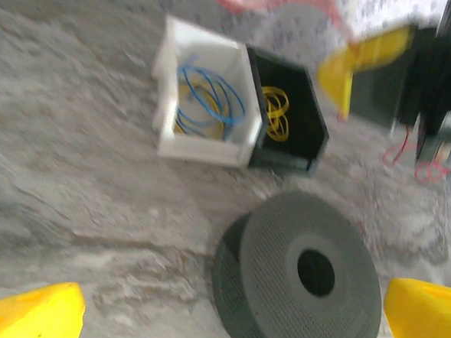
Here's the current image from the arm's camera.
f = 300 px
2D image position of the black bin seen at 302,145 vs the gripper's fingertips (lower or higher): higher
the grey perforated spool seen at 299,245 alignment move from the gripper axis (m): 0.08 to the right, 0.14 down
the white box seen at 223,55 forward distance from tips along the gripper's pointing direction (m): 0.41
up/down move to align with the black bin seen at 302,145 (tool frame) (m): 0.08 down
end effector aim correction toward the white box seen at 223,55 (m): 0.01 to the left, 0.05 up
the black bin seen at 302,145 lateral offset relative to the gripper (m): 0.11 to the right
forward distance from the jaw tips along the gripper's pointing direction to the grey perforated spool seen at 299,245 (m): 0.21
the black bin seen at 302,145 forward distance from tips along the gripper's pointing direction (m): 0.39
